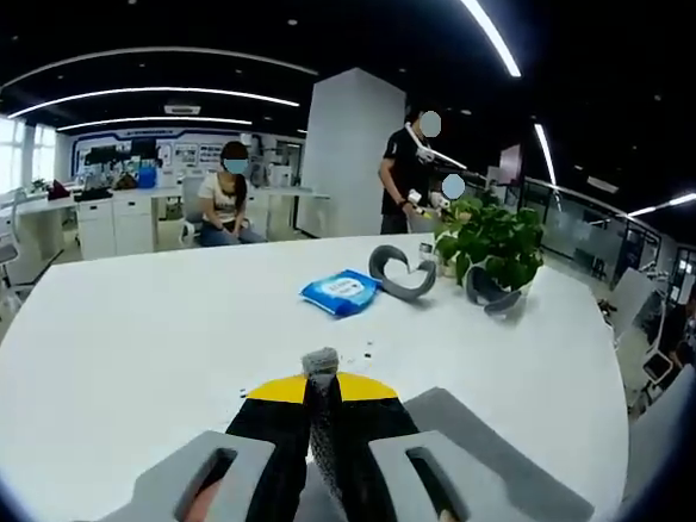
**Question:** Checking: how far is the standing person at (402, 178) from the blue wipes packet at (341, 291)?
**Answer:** 1276 mm.

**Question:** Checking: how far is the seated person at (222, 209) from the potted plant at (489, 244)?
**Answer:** 1723 mm.

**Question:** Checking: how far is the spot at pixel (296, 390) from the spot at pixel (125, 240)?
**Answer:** 2479 mm.

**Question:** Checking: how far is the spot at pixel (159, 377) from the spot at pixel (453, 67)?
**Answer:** 3673 mm.

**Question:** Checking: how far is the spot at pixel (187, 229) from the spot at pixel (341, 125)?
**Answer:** 2403 mm.

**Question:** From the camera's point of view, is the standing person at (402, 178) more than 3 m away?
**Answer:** No.

